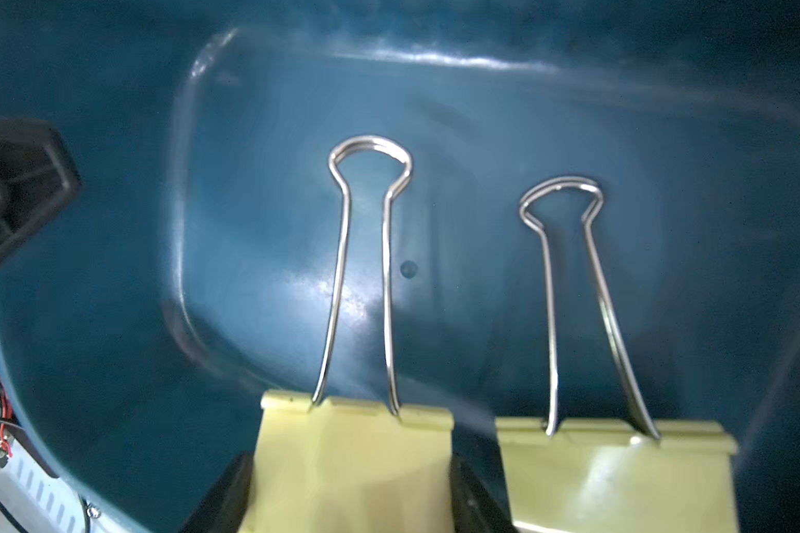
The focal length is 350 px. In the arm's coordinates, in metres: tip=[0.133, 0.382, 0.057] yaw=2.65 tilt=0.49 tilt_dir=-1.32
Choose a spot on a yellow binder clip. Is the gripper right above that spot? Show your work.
Yellow binder clip: at (614, 483)
Where the gripper would land: (350, 476)
Gap right in the image ≈ 0.064 m
Gap up in the image ≈ 0.003 m
Image right, in the arm's axes = (cos(yaw), sin(yaw)) = (cos(2.65), sin(2.65)) = (-0.882, 0.472)
Image up, in the arm's axes = (-sin(yaw), cos(yaw)) = (-0.472, -0.882)
Move = gap right · image right + gap up · image up = 0.064 · (-0.882, 0.472) + 0.003 · (-0.472, -0.882) = (-0.058, 0.028) m
Target = tip + move = (0.133, 0.382) + (-0.058, 0.028) = (0.075, 0.410) m
Length of the move = √((-0.058)² + 0.028²) = 0.064 m
Lined up (within 0.02 m)? 0.064 ≥ 0.02, so no
